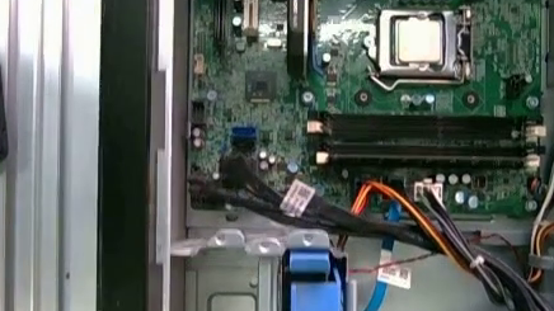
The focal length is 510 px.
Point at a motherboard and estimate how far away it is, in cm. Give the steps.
Position in the image: (367, 45)
Opposite edges: (192, 65), (541, 65)
Apparent size = 541 − 192 = 349 px
Physical size ≈ 24.3 cm
Distance = focal length × physical size / apparent size = 510 × 24.3 / 349 = 35.5 cm
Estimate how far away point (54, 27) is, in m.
0.365
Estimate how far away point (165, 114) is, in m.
0.199
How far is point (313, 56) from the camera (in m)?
0.336
